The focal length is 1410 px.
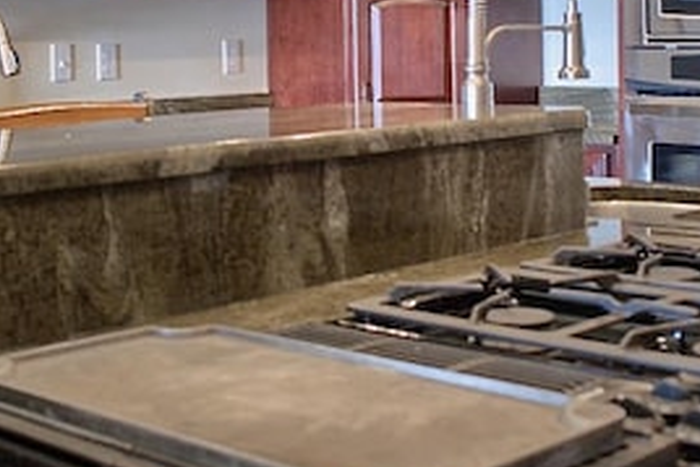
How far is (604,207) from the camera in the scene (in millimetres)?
2407

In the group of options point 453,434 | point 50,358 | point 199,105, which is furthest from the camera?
point 199,105

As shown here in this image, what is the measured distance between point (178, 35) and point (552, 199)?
114 inches

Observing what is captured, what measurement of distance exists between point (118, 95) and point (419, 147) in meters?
2.91

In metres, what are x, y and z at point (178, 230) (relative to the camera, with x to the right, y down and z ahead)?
(-0.18, 0.00, 1.51)

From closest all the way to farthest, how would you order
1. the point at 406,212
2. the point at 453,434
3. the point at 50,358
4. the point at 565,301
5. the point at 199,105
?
the point at 453,434 → the point at 50,358 → the point at 565,301 → the point at 406,212 → the point at 199,105

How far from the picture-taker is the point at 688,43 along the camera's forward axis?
12.4 feet

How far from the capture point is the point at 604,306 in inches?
53.7

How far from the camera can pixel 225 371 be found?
1053 mm

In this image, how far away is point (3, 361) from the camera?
1.09 metres

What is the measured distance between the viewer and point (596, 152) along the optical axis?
4426 mm

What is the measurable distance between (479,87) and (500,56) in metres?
2.80

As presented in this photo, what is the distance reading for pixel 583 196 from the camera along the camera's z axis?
6.88 feet

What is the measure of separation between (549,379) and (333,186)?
25.9 inches

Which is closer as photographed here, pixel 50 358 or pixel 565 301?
pixel 50 358

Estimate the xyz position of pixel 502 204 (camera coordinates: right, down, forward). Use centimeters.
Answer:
(21, -4, 195)

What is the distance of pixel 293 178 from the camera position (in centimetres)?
164

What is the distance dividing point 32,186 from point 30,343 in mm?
149

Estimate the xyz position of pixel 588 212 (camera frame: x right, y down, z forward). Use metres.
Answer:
(0.37, -0.03, 2.17)

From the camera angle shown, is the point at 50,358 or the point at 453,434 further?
the point at 50,358

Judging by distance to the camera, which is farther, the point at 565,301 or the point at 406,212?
the point at 406,212

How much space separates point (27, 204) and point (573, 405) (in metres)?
0.65

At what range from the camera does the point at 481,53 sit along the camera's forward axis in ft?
6.89
